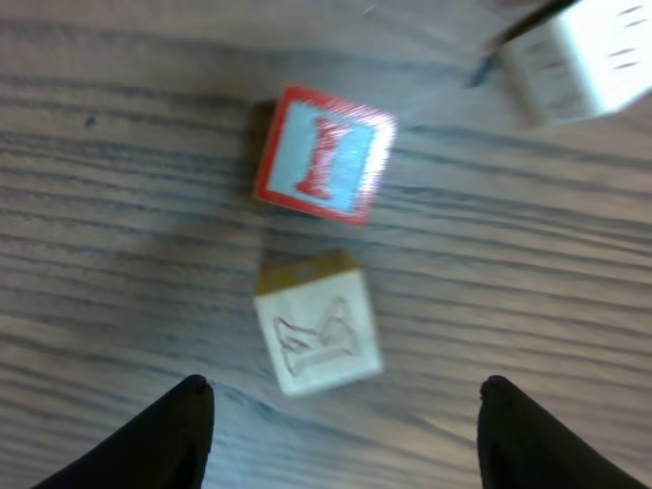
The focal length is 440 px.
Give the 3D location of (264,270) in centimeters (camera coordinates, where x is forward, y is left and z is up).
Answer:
(14.1, 2.0, -0.8)

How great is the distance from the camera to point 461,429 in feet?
0.53

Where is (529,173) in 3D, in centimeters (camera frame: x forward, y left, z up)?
(14.8, -6.9, 2.4)

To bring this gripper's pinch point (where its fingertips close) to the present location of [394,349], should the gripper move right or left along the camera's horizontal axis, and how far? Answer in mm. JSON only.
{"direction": "right", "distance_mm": 22}

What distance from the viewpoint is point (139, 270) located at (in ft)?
0.46

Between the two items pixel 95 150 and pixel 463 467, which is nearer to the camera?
pixel 95 150

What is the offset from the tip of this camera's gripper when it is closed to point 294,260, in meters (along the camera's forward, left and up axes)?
(0.049, 0.012, 0.029)

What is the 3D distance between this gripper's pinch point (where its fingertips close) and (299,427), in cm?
6.9

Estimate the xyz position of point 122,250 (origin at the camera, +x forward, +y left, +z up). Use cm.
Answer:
(13.9, 6.3, -0.2)

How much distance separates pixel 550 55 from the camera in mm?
120

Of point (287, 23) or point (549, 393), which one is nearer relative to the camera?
point (287, 23)

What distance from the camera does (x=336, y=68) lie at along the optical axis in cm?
13.6

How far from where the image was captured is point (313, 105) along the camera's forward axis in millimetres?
107

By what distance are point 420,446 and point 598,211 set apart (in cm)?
10.7

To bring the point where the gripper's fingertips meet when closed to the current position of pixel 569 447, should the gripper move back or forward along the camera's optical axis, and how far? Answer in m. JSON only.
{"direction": "back", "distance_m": 0.031}

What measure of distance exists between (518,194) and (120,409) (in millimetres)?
152

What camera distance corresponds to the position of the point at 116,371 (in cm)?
14.5

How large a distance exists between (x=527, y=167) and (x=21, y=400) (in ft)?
0.60

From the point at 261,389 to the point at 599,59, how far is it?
5.56 inches

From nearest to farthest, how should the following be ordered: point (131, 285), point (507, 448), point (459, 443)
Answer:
point (507, 448), point (131, 285), point (459, 443)

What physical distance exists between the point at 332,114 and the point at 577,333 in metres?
0.12

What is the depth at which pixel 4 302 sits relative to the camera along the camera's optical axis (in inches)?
5.42

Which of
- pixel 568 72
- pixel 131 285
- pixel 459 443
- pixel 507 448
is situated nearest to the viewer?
pixel 507 448

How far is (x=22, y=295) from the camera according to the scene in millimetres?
138

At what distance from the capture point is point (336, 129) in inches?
4.28

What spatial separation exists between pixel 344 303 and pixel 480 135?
0.07 metres
